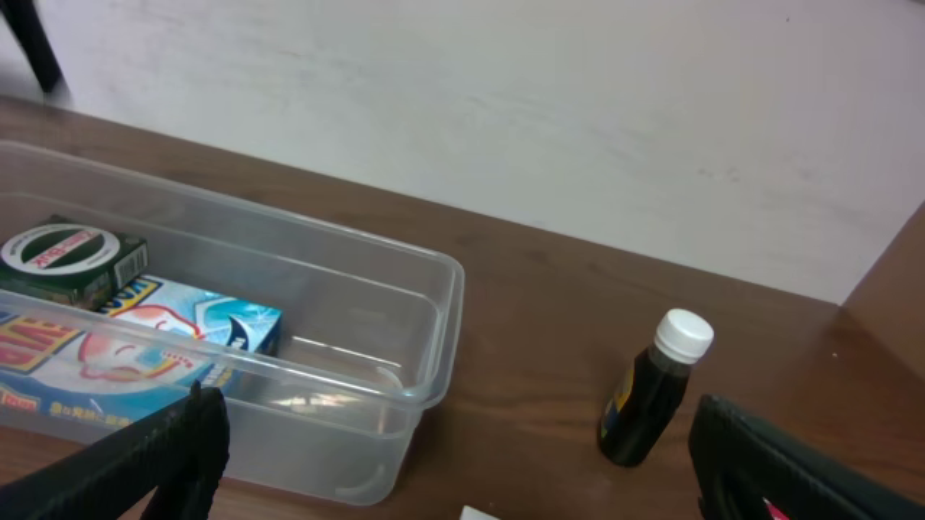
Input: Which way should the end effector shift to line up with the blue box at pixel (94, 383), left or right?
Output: To bring the tool in line with the blue box at pixel (94, 383), nudge it left.
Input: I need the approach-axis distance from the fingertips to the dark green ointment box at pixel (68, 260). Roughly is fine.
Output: The approach depth from the fingertips to the dark green ointment box at pixel (68, 260) is about 173 mm.
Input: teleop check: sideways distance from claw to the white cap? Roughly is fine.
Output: The lateral shift required before the jaws line up with the white cap is 134 mm right.
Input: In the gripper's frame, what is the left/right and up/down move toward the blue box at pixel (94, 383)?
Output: The alignment correction needed for the blue box at pixel (94, 383) in the tool frame is 166 mm left and 68 mm down.
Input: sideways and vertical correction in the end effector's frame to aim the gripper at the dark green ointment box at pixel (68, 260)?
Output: In the gripper's frame, pointing the fingers straight at the dark green ointment box at pixel (68, 260) calls for a shift of 229 mm left and 43 mm down.
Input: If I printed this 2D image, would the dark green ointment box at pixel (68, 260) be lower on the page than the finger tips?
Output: No.
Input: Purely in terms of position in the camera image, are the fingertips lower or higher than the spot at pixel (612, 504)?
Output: In the camera image, the fingertips appear higher than the spot at pixel (612, 504).
